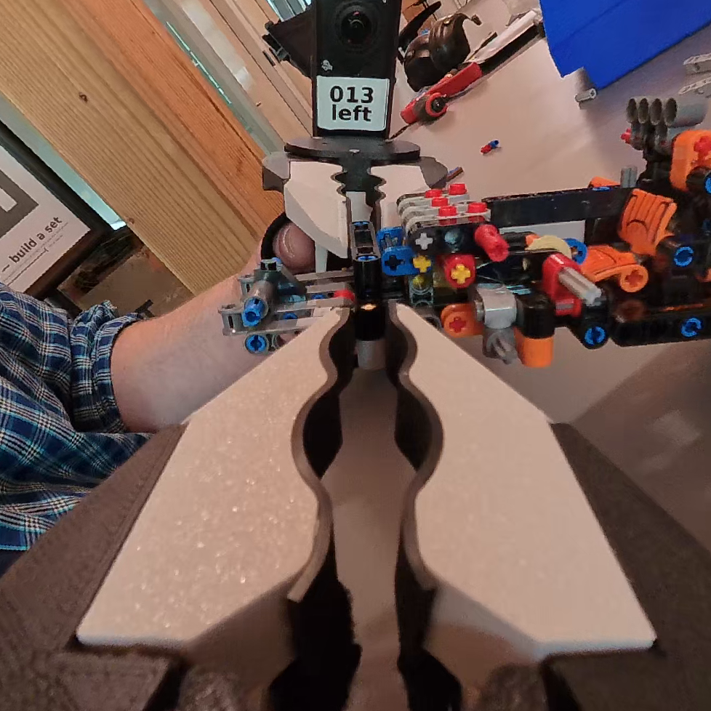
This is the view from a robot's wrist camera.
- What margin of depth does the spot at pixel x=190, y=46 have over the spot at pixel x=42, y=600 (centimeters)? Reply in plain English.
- About 422.8 centimetres further away.
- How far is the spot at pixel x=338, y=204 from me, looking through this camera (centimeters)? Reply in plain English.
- About 22.6 centimetres.
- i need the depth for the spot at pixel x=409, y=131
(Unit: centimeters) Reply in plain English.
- Roughly 86.4 centimetres from the viewpoint.
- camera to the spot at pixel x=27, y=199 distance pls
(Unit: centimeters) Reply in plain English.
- Estimated at 83.5 centimetres.
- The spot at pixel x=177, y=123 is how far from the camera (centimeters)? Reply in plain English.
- It's about 77.4 centimetres away.
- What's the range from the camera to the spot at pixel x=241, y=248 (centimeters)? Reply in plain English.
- 85.3 centimetres or so.
